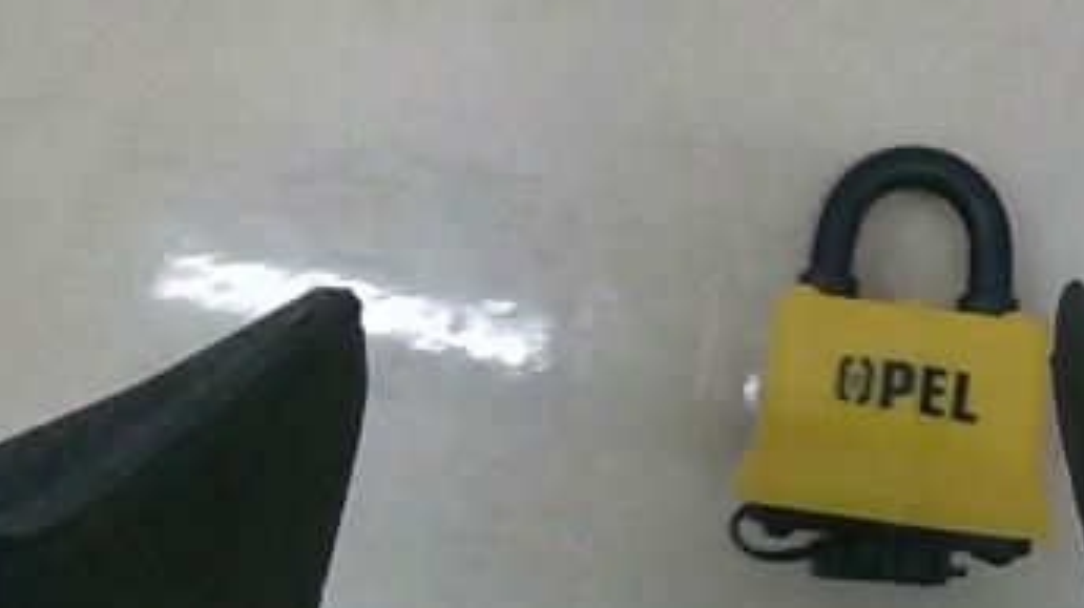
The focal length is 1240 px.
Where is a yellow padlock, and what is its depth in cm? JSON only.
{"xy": [899, 407], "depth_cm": 18.9}
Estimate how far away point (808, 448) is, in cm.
18.9
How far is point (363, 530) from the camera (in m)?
0.224
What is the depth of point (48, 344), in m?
0.237
